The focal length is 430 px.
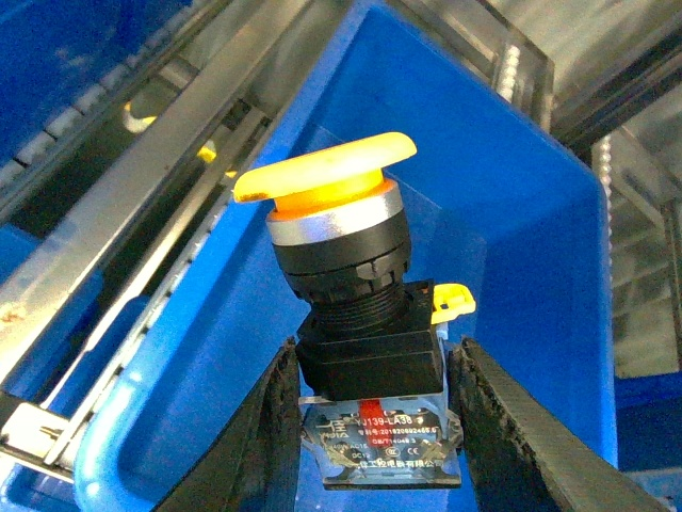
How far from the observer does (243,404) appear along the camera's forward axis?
7.7 cm

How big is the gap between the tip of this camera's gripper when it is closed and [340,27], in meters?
0.348

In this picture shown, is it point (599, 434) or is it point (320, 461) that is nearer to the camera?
point (320, 461)

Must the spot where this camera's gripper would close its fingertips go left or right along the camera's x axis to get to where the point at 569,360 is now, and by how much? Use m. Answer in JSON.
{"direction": "right", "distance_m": 0.214}

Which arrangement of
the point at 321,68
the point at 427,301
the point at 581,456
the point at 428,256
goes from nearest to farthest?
the point at 581,456
the point at 427,301
the point at 321,68
the point at 428,256

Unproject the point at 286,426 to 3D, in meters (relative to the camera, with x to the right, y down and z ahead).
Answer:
(-0.010, 0.030, 0.077)

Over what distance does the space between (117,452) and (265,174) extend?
0.511ft

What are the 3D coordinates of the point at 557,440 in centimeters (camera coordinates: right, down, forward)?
(3.4, 2.8, 6.6)

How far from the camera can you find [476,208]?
0.573 metres

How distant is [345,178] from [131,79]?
1.500 ft

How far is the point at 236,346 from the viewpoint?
1.272 ft

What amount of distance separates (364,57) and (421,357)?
0.417 meters

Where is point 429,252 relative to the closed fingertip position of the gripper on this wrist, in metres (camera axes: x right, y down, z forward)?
(0.106, -0.034, 0.447)

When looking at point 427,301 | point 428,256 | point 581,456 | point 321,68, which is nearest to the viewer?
point 581,456

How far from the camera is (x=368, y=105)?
1.567 feet

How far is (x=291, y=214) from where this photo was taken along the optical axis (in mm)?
81

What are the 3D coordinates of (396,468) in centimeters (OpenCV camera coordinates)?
(1.2, 4.5, 9.1)

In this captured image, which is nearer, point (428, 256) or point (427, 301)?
point (427, 301)

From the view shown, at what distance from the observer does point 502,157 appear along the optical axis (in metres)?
0.506

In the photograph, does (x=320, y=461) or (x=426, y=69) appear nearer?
(x=320, y=461)

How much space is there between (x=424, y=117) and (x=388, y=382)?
450mm

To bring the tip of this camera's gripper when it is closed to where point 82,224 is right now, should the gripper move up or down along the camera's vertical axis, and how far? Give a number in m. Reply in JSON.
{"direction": "up", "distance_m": 0.052}

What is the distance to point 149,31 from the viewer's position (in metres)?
0.447

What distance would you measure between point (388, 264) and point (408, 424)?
3.4 centimetres

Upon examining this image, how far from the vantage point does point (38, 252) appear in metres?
0.310

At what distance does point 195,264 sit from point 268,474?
0.539 ft

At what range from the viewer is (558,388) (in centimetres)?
40.1
